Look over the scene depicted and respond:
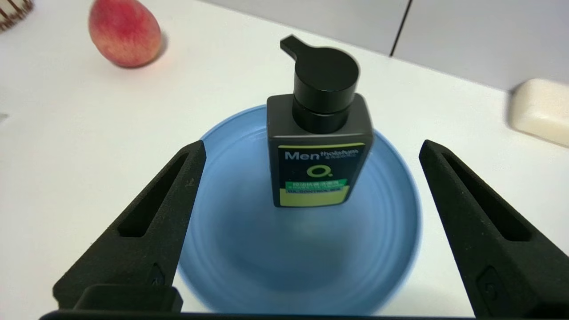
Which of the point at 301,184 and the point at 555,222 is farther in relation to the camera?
the point at 555,222

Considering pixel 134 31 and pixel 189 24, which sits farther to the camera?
pixel 189 24

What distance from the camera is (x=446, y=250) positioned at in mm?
237

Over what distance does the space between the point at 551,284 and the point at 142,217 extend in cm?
10.1

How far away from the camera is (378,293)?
0.201 m

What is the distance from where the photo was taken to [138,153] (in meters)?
0.293

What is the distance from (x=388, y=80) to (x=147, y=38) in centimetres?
28.8

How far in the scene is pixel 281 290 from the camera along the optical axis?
21.8 cm

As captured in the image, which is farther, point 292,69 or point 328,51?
point 292,69

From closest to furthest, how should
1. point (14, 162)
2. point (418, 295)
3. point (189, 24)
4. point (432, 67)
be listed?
point (418, 295) < point (14, 162) < point (432, 67) < point (189, 24)

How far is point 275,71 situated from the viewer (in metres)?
0.359

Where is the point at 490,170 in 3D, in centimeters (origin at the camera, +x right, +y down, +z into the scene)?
(20.0, 0.9, 28.0)

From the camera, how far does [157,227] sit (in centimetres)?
7.6

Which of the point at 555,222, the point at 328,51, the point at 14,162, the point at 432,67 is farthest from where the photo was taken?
the point at 432,67

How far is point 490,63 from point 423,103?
3.30 inches

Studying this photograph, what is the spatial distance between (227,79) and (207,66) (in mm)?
38

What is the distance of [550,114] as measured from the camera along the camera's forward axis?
11.13 inches

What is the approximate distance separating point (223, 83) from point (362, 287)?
0.267m

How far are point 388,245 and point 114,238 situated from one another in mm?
207

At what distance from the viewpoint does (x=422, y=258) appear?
23.4 cm

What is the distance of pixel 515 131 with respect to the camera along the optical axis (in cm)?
30.6

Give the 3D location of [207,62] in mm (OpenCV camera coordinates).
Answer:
(-102, -129, 371)

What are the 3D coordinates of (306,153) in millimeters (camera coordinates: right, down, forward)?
(12, -5, 175)
